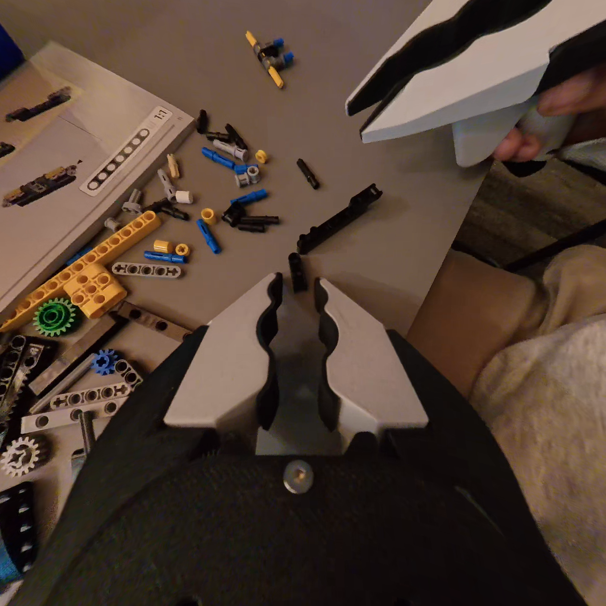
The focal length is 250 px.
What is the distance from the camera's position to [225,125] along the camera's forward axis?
0.577 feet

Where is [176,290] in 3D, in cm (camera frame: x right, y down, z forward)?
(-7.6, -0.7, 15.2)

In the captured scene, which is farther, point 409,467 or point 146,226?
point 146,226

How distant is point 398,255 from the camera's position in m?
0.16

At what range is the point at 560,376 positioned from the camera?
0.13 metres

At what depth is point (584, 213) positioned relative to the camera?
1017 millimetres

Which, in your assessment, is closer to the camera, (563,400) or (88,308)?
(563,400)

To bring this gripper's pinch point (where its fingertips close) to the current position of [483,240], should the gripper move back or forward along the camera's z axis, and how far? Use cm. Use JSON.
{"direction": "forward", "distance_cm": 81.8}

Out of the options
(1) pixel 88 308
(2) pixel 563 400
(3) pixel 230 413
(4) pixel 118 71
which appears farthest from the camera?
(4) pixel 118 71

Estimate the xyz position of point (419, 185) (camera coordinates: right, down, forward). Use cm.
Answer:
(8.1, -8.2, 17.6)

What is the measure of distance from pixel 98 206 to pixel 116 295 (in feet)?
0.19

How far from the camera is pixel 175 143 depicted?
0.568 ft

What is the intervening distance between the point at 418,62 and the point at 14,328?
246 millimetres

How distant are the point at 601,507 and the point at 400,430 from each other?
9.7 cm

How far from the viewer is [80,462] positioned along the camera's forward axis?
0.403 ft

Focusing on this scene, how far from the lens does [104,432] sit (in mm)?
61

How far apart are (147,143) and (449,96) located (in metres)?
0.18

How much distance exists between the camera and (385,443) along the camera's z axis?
6.2 cm

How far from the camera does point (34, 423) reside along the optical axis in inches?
4.93

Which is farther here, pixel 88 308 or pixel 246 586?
pixel 88 308

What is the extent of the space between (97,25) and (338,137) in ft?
0.68

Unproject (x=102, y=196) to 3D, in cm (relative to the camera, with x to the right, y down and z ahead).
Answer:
(-12.4, -6.6, 15.7)

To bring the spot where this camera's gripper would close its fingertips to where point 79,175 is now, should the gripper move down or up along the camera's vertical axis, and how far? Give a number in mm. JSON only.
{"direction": "up", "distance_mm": 67}

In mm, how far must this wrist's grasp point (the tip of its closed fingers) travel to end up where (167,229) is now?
92

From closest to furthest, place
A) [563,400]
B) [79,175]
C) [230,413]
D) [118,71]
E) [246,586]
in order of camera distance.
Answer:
1. [246,586]
2. [230,413]
3. [563,400]
4. [79,175]
5. [118,71]

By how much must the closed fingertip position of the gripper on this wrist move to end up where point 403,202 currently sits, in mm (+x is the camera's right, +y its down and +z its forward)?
(68, -54, 20)

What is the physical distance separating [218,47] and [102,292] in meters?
0.21
